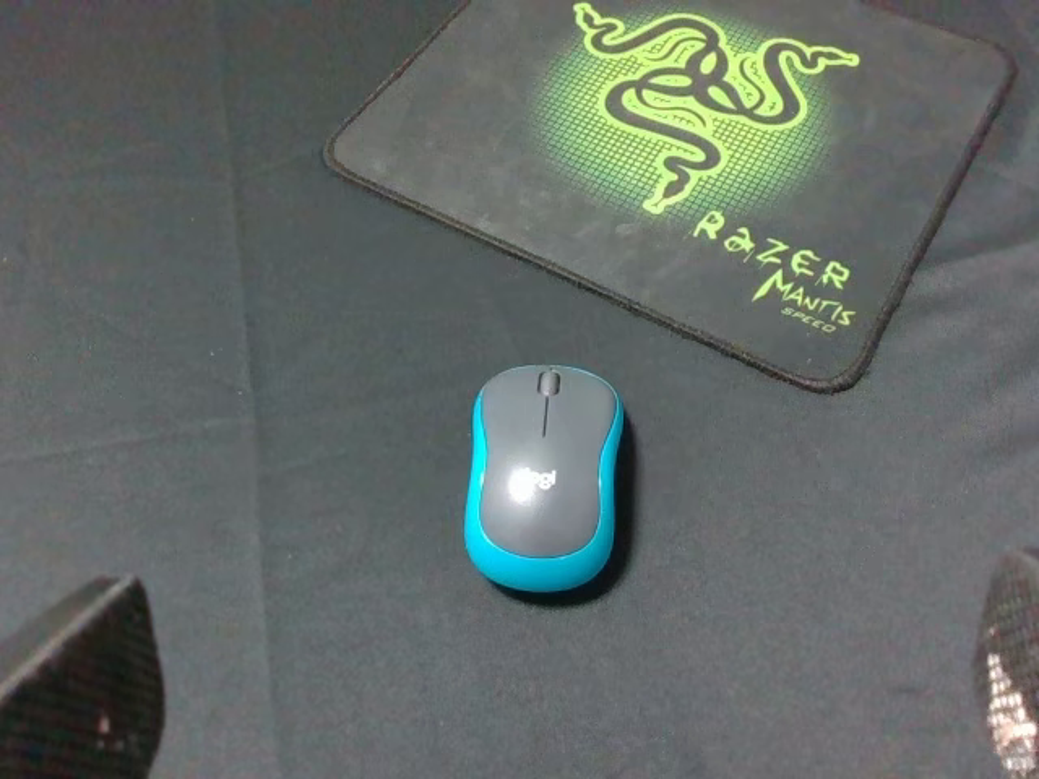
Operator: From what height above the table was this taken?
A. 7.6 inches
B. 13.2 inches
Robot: B. 13.2 inches
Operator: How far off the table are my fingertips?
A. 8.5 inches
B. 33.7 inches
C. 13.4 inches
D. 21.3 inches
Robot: A. 8.5 inches
